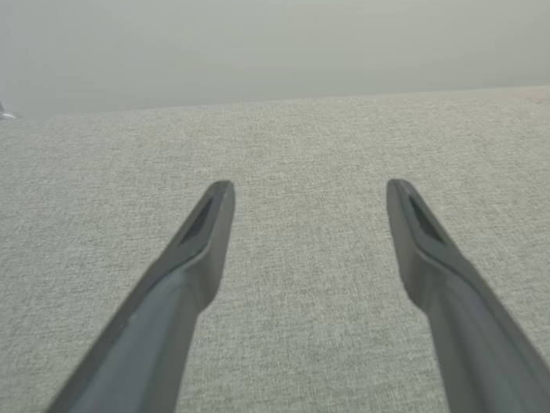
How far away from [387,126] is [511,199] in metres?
0.12

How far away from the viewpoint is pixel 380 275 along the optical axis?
7.74 inches

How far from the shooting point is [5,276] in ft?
0.68

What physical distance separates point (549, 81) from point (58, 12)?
0.81 meters

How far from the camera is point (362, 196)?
24.2 cm

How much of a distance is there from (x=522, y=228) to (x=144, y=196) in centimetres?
23.0

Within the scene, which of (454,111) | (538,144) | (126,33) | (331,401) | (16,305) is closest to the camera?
(331,401)

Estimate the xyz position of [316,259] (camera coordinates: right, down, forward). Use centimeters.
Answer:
(2.3, 2.8, 20.6)

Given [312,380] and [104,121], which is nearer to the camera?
[312,380]

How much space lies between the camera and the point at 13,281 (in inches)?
8.02

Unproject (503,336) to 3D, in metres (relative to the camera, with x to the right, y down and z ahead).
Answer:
(0.038, 0.021, 0.063)

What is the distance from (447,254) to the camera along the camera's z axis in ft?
0.26

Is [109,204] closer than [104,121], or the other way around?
[109,204]

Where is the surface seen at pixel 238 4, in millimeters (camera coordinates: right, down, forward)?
(-52, -289, 520)

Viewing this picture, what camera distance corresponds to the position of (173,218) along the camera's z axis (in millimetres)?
233

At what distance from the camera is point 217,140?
300mm

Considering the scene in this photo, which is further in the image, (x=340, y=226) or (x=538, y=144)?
(x=538, y=144)

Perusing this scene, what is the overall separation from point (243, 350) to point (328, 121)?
0.699 ft

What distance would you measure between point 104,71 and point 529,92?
0.57m

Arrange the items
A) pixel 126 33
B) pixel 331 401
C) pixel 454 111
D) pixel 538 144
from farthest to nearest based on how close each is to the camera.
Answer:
pixel 126 33 > pixel 454 111 > pixel 538 144 > pixel 331 401

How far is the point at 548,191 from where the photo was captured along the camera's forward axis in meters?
0.24

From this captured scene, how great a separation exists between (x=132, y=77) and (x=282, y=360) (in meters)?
0.54

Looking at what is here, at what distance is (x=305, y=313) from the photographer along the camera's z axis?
0.601 feet
